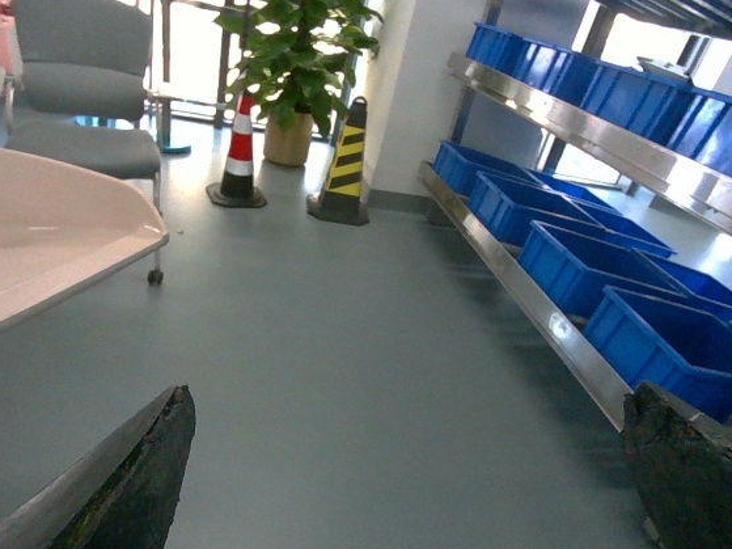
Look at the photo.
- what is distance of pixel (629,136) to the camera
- 55.3 inches
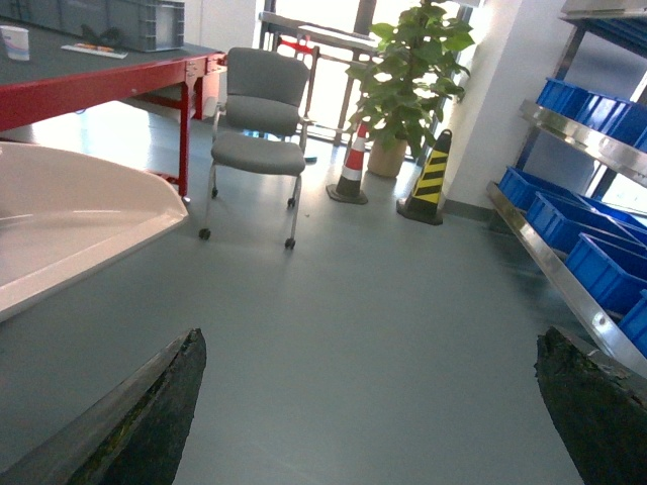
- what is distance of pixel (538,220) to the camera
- 81.3 inches
